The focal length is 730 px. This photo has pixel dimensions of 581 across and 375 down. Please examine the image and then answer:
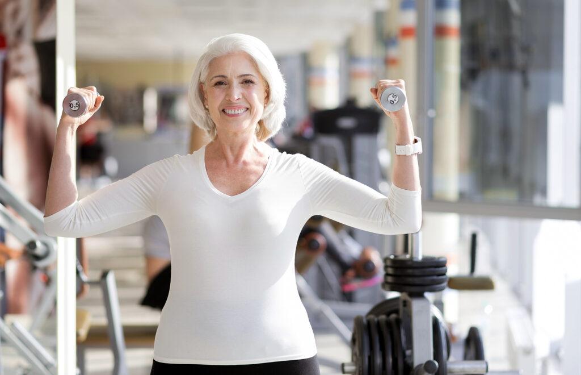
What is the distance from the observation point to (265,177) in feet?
5.32

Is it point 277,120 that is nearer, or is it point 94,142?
point 277,120

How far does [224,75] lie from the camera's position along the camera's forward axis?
63.5 inches

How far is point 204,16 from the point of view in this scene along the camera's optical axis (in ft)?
39.0

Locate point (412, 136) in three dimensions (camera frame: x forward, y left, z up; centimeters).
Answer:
(160, -27, 11)

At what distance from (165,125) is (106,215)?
73.9 feet

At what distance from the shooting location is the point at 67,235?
5.23 ft

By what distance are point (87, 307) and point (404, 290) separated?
4112 millimetres

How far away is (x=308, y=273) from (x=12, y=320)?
3048 mm

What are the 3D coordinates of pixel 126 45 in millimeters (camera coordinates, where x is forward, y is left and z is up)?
(18047, 4071, 3508)

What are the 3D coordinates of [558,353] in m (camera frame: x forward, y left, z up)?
(4.02, -1.48, -0.91)

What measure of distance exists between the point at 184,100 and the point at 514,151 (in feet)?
62.7

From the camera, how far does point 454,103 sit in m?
4.80

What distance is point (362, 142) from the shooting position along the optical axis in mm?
5469

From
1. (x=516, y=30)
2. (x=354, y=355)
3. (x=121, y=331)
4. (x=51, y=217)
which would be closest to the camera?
(x=51, y=217)

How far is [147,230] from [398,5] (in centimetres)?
469

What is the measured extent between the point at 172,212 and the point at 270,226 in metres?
0.22

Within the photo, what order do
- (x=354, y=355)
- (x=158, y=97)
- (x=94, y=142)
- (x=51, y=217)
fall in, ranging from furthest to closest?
1. (x=158, y=97)
2. (x=94, y=142)
3. (x=354, y=355)
4. (x=51, y=217)

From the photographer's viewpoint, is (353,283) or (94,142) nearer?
(353,283)

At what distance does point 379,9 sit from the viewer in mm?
11000

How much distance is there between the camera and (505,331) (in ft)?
16.7

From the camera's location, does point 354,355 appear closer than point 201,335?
No

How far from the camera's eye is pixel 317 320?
5094 mm
